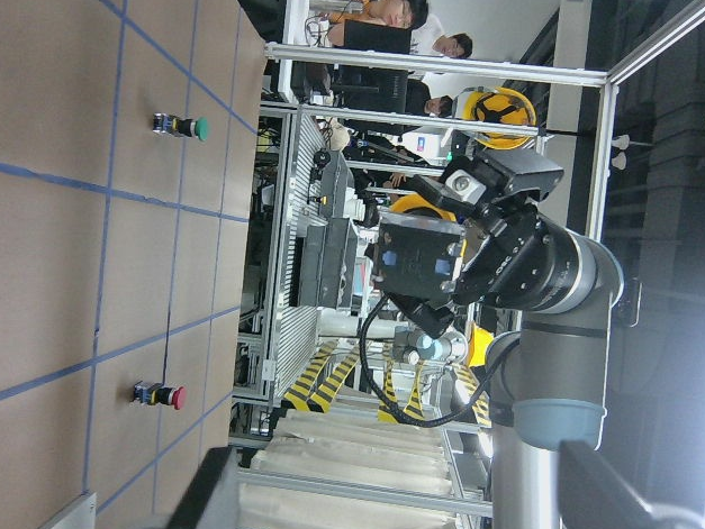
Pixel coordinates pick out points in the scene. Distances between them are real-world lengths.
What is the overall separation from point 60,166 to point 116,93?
15.7cm

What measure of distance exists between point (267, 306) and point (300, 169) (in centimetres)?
58.4

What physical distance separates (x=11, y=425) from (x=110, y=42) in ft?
1.602

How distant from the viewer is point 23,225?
1.840 feet

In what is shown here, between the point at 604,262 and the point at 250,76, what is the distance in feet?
3.577

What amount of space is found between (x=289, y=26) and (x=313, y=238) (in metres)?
0.864

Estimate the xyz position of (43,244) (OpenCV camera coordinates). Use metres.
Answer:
(-0.354, -0.023, 0.598)

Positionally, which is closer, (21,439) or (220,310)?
(21,439)

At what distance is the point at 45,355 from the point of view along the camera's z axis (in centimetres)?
62.3

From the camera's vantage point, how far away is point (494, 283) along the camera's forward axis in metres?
0.359

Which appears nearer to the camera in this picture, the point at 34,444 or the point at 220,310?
the point at 34,444

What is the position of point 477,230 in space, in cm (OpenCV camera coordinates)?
(7.8, -2.1, 32.7)

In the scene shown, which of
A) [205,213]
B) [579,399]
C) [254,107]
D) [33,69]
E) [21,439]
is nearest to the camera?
[579,399]

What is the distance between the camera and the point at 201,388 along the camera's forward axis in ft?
3.960

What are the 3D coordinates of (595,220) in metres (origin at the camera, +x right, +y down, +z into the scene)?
(0.648, -0.117, 1.390)

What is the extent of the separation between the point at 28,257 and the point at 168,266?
1.220 feet

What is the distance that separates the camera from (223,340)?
133.5 cm

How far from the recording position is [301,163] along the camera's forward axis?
7.042 ft

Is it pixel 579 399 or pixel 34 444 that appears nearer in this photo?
pixel 579 399

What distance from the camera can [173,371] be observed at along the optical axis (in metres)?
1.032

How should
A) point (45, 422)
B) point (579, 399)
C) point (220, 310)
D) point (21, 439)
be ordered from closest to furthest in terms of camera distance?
point (579, 399) → point (21, 439) → point (45, 422) → point (220, 310)

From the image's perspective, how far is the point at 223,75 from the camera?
1.118m

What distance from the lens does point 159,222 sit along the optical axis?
88.9 centimetres
